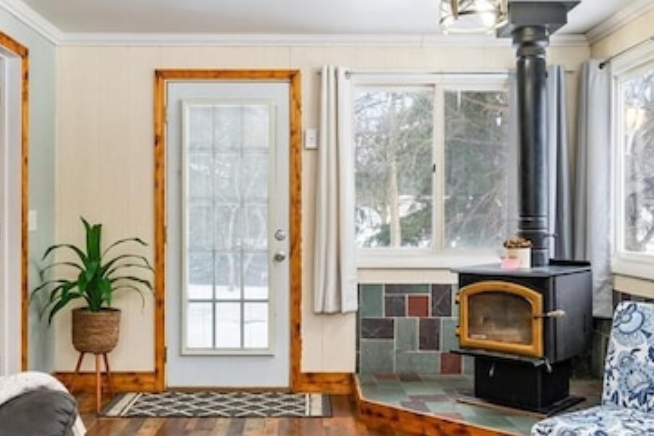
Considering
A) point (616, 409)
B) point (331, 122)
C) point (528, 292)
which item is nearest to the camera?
point (616, 409)

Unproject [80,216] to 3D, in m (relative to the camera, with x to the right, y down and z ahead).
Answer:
(-1.65, -0.01, 4.97)

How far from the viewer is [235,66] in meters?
5.04

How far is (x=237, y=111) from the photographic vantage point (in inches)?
198

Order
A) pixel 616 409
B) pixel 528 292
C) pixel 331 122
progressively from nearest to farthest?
pixel 616 409, pixel 528 292, pixel 331 122

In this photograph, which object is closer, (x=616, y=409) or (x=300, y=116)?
(x=616, y=409)

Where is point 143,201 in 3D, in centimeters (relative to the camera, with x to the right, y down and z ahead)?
(-122, -11, 498)

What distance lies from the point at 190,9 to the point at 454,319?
2.56m

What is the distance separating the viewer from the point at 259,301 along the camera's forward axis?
197 inches

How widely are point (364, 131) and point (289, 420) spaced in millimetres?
2013

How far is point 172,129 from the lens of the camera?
5.01 m

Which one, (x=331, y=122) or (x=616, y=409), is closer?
(x=616, y=409)

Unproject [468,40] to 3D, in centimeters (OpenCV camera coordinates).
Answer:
(93, -116, 507)

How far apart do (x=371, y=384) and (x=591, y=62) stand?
7.99 ft

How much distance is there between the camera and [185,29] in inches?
192

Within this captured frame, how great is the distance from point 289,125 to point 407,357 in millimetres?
1727

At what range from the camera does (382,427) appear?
163 inches

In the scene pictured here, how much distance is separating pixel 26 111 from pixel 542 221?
302cm

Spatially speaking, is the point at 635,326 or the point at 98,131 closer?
the point at 635,326

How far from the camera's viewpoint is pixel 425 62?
16.7 ft

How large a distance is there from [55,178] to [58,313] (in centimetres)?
90

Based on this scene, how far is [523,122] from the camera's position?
4178mm

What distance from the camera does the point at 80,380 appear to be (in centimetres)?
487
